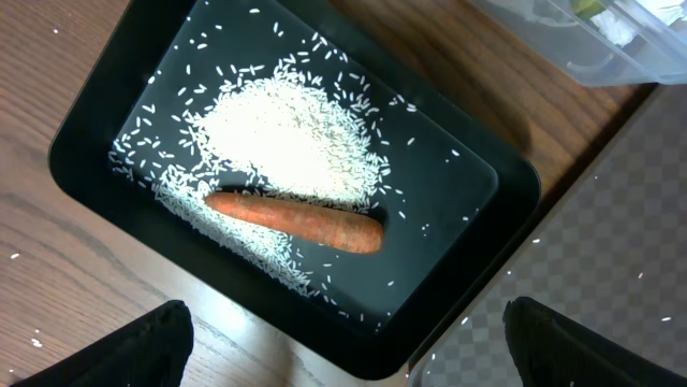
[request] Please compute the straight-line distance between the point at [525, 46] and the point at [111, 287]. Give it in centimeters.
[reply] approximately 36.0 cm
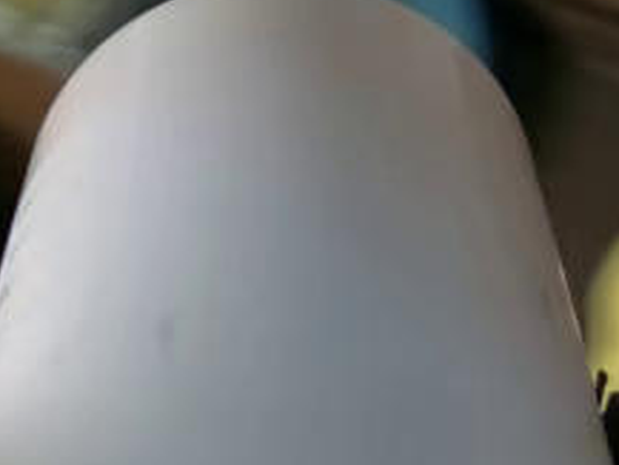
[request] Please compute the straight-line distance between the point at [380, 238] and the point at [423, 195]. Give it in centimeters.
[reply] approximately 0.9 cm
